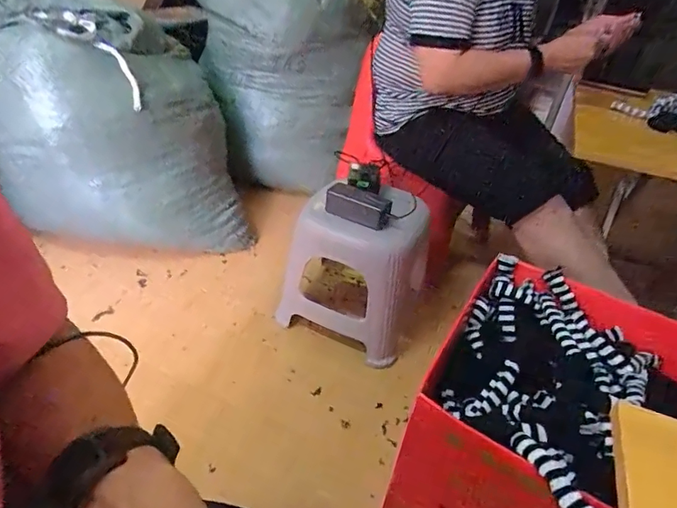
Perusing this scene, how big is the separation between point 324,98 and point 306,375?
3.042 feet

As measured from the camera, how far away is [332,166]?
152.4 cm

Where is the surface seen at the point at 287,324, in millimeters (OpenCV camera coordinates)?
(-125, 173, 1103)

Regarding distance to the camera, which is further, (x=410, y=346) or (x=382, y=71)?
(x=382, y=71)

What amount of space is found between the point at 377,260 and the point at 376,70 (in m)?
0.684

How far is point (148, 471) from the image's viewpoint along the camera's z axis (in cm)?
22.5

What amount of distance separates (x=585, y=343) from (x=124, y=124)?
3.472ft

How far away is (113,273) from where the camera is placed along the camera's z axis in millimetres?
1197

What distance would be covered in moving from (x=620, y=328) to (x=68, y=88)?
1.232 m

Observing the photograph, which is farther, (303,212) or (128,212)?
(128,212)

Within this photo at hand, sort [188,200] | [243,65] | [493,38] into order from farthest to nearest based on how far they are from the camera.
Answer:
[243,65], [188,200], [493,38]

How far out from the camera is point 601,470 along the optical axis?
53.9 cm

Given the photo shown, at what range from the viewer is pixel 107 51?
3.564ft

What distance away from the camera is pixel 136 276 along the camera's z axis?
48.35 inches

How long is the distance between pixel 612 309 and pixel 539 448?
13.79 inches

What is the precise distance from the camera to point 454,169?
3.834ft

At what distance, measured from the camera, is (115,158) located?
42.25 inches

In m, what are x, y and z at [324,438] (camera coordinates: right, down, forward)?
(-0.029, 0.373, 0.906)

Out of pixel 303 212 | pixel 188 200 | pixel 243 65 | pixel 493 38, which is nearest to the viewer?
pixel 303 212

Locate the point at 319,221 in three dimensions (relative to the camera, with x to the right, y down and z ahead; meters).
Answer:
(-0.042, -0.070, 0.971)

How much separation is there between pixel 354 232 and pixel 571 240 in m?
0.539

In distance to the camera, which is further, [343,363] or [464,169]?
[464,169]

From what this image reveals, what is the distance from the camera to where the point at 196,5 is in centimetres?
192.7
